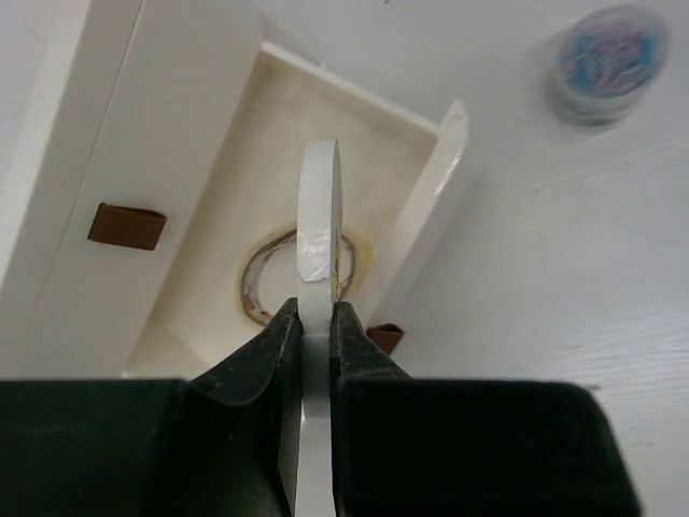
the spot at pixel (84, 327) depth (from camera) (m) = 0.246
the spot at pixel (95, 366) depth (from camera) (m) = 0.267
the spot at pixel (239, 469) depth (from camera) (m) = 0.058
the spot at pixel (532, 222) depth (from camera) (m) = 0.323
